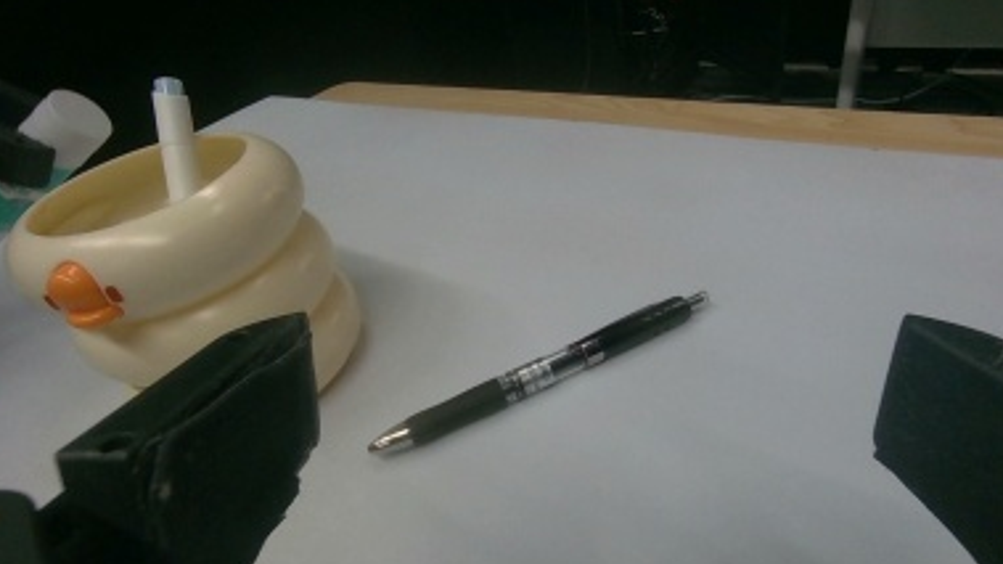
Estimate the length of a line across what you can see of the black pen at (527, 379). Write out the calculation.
Actual size ≈ 15.0 cm
Endpoints: (371, 452), (707, 296)
Apparent size = √((707 − 371)² + (452 − 296)²) = 370 px
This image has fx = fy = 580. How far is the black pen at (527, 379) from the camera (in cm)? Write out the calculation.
Distance = focal length × actual size ÷ apparent size = 580 × 15.0 ÷ 370 = 23.5 cm
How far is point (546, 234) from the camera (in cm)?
31.8
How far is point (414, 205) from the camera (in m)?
0.37
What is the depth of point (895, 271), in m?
0.25
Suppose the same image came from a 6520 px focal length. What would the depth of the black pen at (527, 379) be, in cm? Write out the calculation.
Distance = focal length × actual size ÷ apparent size = 6520 × 15.0 ÷ 370 = 264.3 cm
